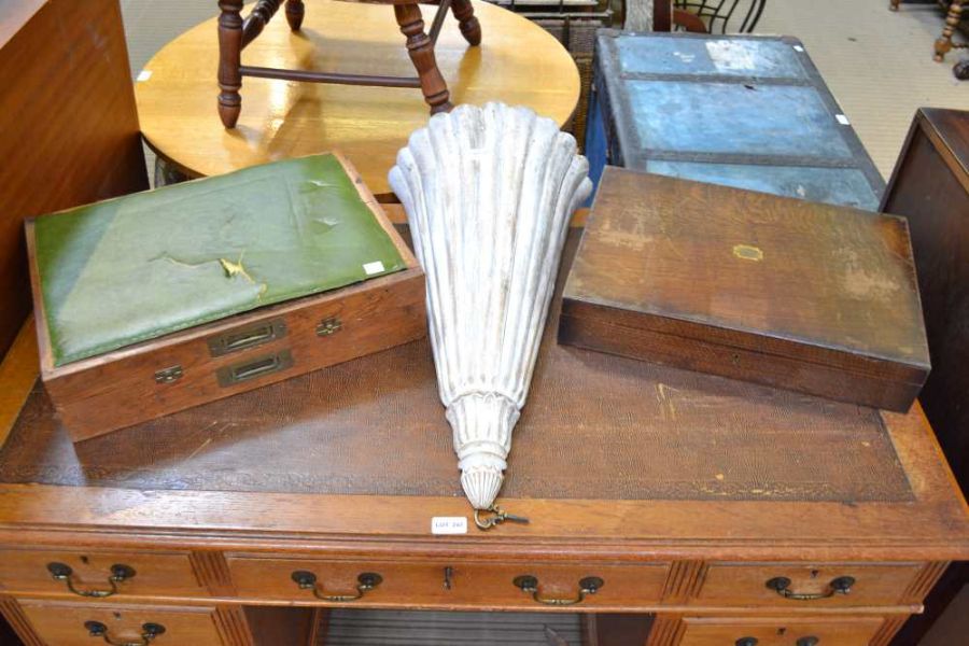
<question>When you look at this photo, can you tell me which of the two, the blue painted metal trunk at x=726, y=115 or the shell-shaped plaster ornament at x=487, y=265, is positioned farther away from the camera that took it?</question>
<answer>The blue painted metal trunk</answer>
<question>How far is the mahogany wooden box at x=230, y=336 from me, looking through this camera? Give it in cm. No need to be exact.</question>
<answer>About 160 centimetres</answer>
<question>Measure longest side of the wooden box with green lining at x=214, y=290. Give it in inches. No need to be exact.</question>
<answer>About 19 inches</answer>
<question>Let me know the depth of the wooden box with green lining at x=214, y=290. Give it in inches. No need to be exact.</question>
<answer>About 64 inches</answer>
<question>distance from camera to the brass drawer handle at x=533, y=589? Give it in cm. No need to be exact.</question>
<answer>About 162 centimetres</answer>
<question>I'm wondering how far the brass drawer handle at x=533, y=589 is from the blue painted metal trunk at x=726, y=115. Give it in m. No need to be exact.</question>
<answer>About 1.26 metres</answer>
